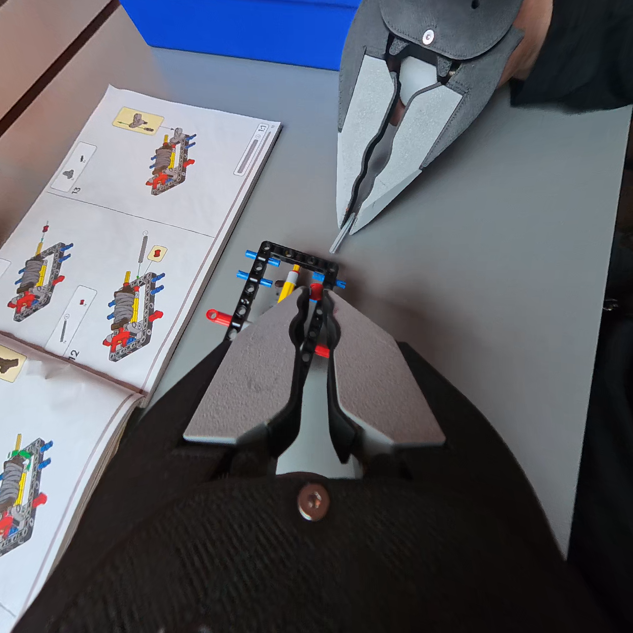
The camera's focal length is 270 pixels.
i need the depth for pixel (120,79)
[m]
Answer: Around 0.294 m.
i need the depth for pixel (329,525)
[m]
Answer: Around 0.047 m.
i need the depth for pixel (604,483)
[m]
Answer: Around 0.171 m.
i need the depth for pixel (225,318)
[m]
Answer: Around 0.167 m.
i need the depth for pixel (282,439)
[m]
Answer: Around 0.072 m.
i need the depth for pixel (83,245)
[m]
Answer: Around 0.228 m.
